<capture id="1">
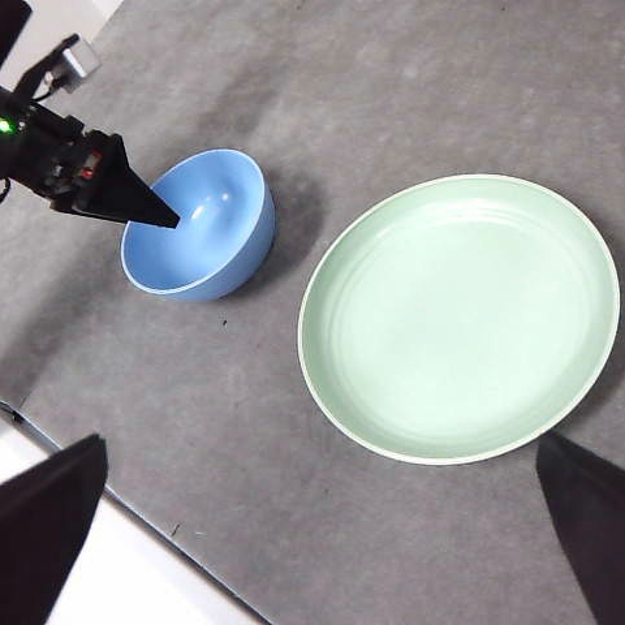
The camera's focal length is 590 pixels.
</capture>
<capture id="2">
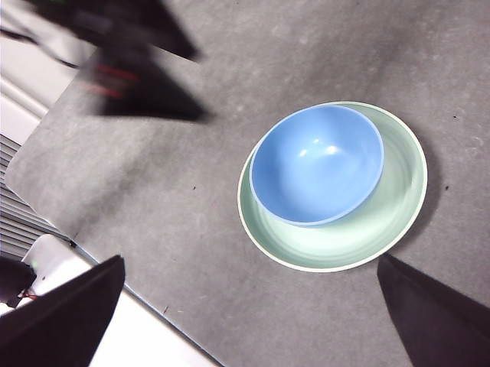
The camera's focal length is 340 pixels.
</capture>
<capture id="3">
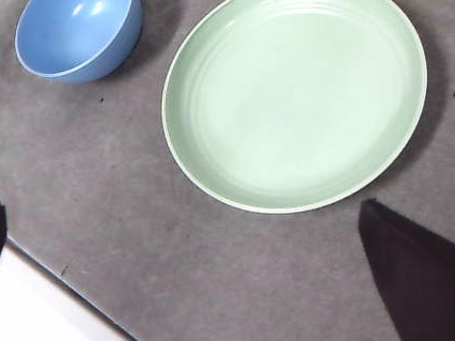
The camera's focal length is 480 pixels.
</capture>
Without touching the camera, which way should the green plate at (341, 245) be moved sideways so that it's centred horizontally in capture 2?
left
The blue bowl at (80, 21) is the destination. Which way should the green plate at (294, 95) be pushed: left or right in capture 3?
left
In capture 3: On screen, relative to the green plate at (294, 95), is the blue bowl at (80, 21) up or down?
up
